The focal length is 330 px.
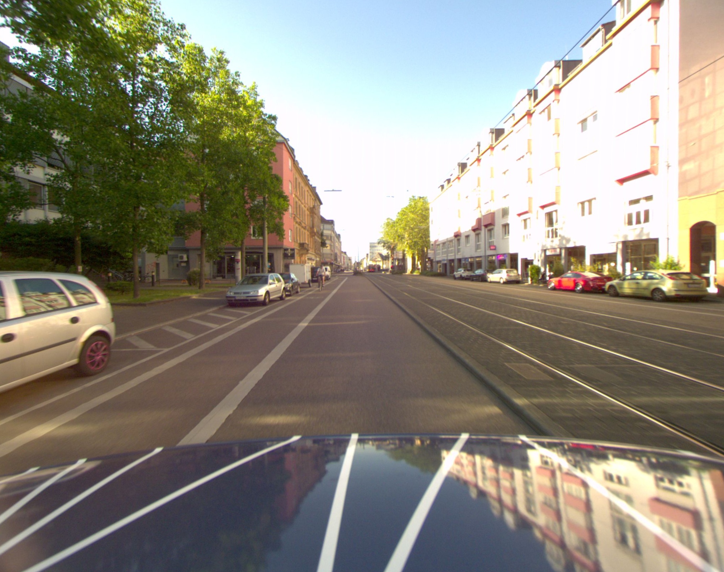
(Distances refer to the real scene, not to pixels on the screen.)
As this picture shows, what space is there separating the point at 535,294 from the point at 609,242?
31.7 ft

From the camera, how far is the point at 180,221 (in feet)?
64.6

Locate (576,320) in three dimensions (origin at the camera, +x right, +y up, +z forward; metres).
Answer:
(5.41, -0.86, 8.44)

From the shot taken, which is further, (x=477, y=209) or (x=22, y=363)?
(x=477, y=209)

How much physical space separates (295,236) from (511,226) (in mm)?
26620

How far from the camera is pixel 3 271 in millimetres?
13024

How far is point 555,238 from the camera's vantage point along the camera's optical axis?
1073 inches

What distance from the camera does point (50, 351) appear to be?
4215mm

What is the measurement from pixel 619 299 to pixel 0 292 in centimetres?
1896

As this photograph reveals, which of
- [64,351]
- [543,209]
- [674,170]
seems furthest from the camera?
[543,209]

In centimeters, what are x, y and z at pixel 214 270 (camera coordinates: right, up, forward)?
(-1715, 184, 3749)

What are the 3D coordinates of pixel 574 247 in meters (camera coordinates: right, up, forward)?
(18.93, 3.51, 29.46)

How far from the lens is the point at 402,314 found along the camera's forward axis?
1017 cm

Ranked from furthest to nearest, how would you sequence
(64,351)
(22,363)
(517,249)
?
(517,249) > (64,351) > (22,363)

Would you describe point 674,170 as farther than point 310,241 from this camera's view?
No

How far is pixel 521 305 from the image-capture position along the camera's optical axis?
11.7 meters

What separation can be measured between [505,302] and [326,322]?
678 cm

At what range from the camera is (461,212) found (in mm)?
50862

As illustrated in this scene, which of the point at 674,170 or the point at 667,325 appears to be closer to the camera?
the point at 667,325

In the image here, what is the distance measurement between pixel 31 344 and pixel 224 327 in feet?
18.9

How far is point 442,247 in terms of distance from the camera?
62970 mm

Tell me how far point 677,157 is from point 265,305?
2175 cm

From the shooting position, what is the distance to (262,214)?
2973 cm
